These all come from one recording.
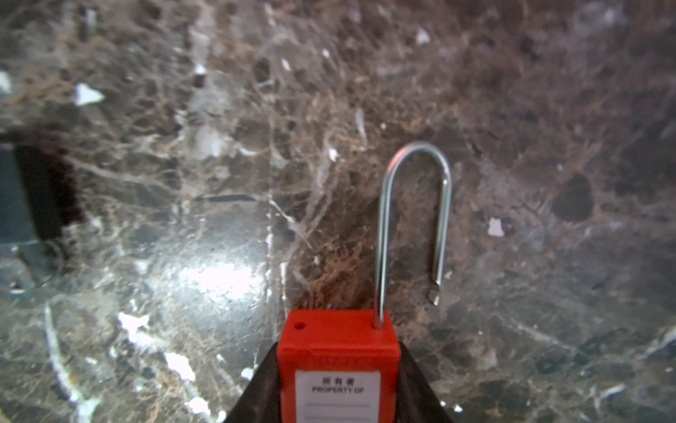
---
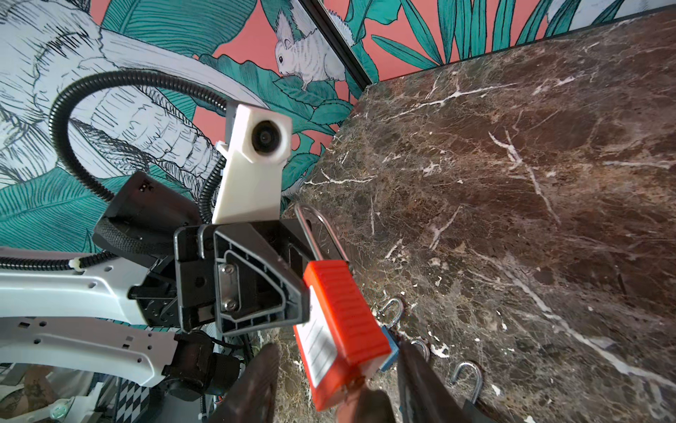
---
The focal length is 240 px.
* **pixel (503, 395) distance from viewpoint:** 21.4cm.
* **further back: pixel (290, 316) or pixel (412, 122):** Pixel (412, 122).
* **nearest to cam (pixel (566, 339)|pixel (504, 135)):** Pixel (566, 339).
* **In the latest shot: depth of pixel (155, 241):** 19.4cm.
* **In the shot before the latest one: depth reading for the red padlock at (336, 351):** 7.5cm.
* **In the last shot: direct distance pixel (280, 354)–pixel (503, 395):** 34.1cm.
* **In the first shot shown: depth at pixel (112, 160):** 8.2cm.
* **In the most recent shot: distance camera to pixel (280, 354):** 42.9cm.
